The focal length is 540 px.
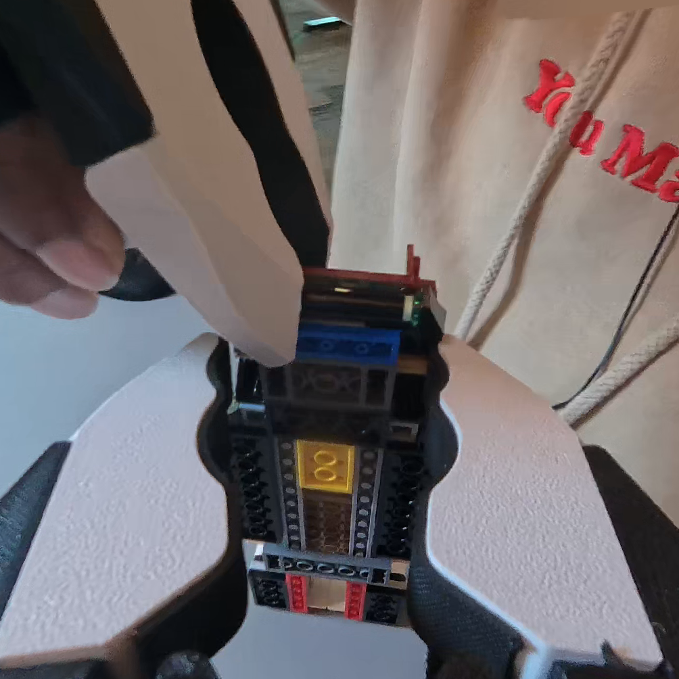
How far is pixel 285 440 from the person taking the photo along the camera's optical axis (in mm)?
139

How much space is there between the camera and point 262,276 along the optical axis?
10.1cm

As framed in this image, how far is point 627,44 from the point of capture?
20.0cm

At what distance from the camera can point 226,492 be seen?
3.18 inches

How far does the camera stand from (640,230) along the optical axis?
0.212 m

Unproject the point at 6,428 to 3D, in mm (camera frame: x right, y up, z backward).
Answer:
(-193, -53, -307)

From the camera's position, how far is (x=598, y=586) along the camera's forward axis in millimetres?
68

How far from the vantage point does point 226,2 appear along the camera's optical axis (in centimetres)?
11.0

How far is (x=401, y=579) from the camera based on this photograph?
181mm

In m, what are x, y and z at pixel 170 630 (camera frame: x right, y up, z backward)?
(-0.021, -0.036, -0.063)

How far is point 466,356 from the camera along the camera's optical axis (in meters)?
0.117

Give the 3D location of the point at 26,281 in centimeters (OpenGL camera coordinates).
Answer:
(-6.0, 1.0, -10.3)
